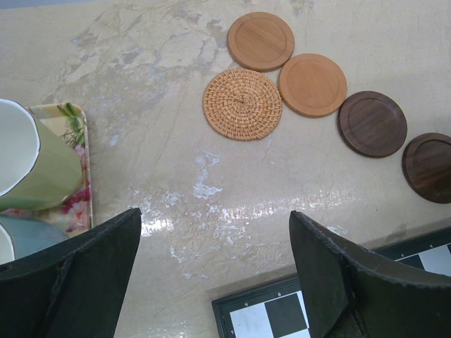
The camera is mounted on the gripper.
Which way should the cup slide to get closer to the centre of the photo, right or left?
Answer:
right
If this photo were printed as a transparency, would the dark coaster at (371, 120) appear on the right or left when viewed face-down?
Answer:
left
